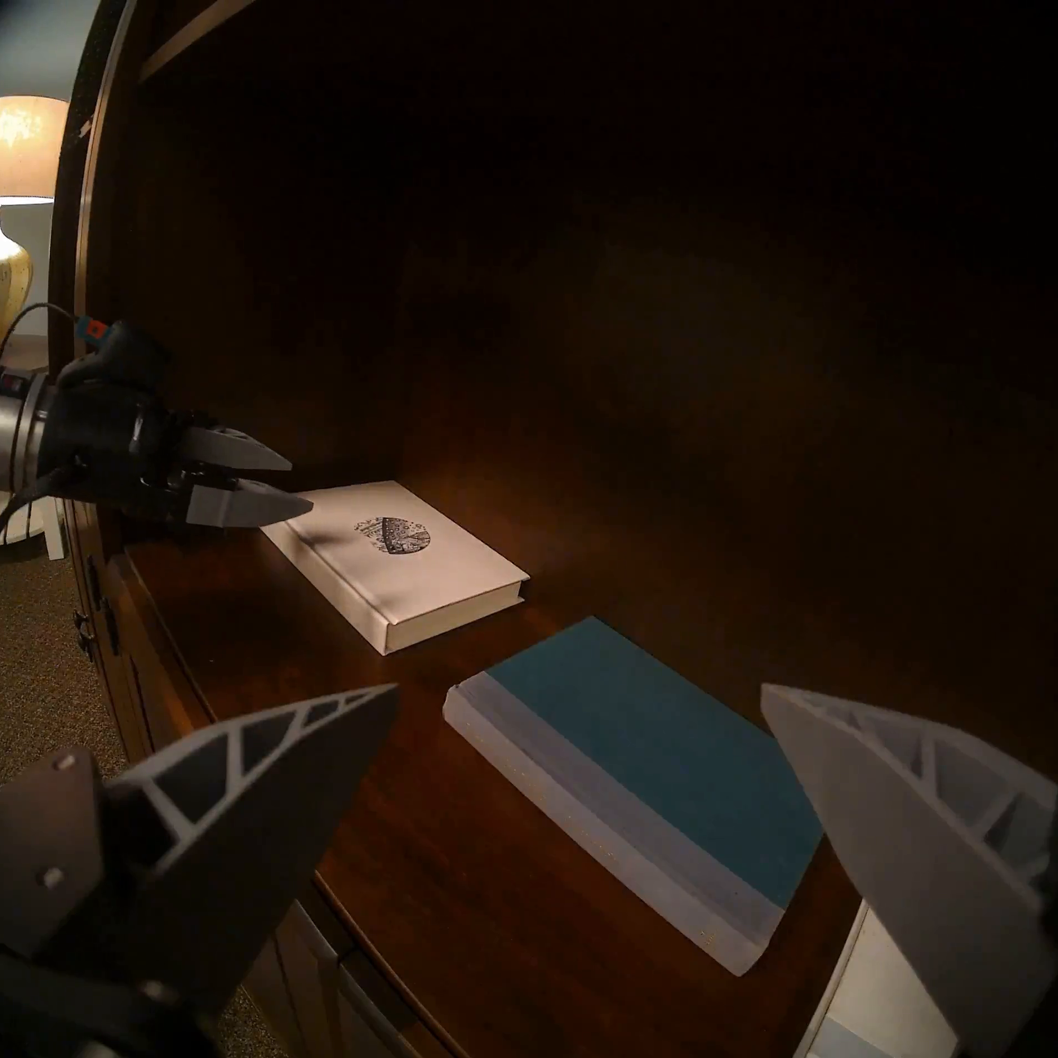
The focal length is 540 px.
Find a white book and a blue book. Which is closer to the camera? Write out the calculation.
White book: pixel (405, 576), depth ≈ 46.4 cm
Blue book: pixel (667, 786), depth ≈ 33.1 cm
Compare the depths: 33.1 < 46.4
Closer: blue book
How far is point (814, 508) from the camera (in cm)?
34.6
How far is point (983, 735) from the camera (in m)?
0.30
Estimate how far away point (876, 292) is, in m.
0.29
